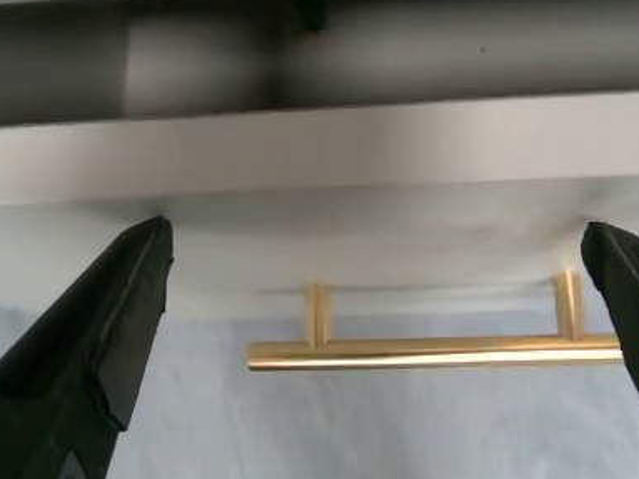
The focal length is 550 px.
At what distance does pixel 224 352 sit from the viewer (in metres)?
0.699

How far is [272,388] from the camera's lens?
0.680 metres

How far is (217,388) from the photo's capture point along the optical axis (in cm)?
69.2

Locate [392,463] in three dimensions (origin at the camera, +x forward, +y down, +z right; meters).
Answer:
(0.640, 0.265, 0.087)

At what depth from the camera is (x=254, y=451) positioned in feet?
2.199

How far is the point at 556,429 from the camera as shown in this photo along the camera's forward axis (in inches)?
24.28

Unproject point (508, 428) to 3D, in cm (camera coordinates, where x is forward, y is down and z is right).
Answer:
(62.5, 22.0, 22.0)

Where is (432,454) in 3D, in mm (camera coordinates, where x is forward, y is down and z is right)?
(634, 254, 134)

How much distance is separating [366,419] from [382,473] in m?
0.064

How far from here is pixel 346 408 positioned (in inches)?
26.02

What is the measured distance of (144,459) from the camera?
68.8cm

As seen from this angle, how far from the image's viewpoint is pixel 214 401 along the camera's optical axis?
0.689 meters

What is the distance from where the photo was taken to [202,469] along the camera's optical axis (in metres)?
0.676
